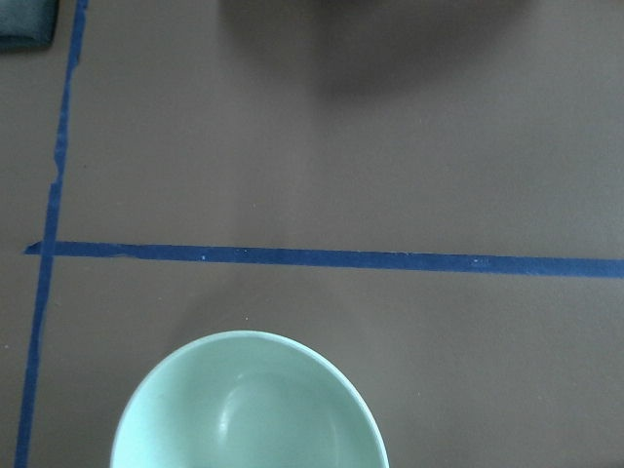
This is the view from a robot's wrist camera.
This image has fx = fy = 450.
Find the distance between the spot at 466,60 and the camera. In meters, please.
0.272m.
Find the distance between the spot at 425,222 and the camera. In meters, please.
0.264m.
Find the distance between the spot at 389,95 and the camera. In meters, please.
0.278m.
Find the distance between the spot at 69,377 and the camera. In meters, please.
0.293m.
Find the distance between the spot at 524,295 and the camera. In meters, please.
0.250m.
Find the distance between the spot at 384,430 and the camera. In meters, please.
0.255m.
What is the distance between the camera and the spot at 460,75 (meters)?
0.272m.
